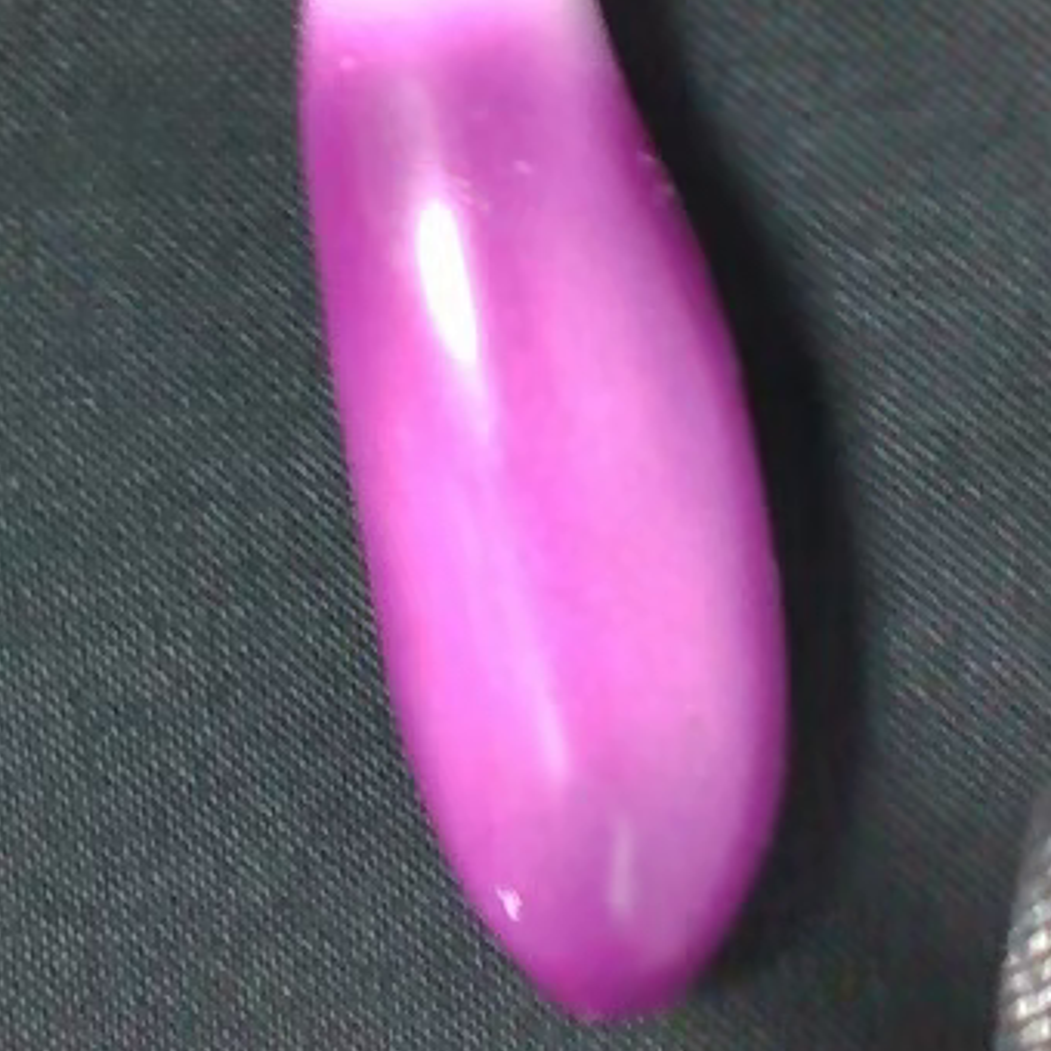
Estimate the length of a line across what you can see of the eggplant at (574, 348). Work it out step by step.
Real size ≈ 4.7 cm
Edge pixels: (334, 392), (720, 322)
Apparent size = √((720 − 334)² + (392 − 322)²) = 392 px
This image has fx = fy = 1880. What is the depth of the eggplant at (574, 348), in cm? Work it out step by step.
Distance = focal length × real size / apparent size = 1880 × 4.7 / 392 = 22.5 cm
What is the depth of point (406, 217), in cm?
22.0
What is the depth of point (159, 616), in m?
0.27
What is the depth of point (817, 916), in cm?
26.6
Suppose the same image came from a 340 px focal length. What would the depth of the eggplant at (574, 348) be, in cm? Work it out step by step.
Distance = focal length × real size / apparent size = 340 × 4.7 / 392 = 4.1 cm
